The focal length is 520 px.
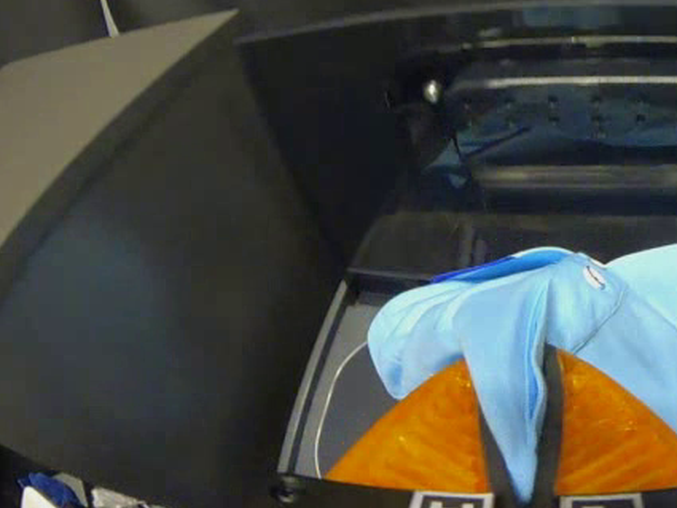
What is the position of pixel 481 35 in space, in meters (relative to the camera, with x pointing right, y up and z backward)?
(0.059, 0.110, -0.204)

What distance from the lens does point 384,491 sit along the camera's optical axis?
0.276 ft

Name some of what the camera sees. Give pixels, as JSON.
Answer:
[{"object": "dark grey panel", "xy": [37, 182]}, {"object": "light blue garment", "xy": [602, 333]}]

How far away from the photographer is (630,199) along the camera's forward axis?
0.811ft

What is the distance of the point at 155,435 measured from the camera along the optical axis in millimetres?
282

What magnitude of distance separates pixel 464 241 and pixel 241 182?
0.153 meters

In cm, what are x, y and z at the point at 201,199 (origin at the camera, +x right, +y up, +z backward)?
(-8.6, 3.3, -31.5)

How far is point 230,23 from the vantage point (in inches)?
12.53

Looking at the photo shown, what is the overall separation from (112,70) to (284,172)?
0.499ft

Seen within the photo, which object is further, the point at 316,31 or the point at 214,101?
the point at 214,101

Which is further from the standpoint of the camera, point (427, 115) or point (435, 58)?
point (427, 115)

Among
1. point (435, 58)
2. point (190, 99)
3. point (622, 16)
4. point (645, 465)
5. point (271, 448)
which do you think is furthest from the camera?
point (271, 448)

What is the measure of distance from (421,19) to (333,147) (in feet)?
0.368

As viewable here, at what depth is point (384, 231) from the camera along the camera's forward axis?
0.357 metres

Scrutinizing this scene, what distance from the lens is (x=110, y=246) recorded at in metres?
0.264

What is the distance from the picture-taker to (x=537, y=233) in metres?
0.304

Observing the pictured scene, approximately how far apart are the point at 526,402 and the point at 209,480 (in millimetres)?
285

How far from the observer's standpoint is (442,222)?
327 millimetres
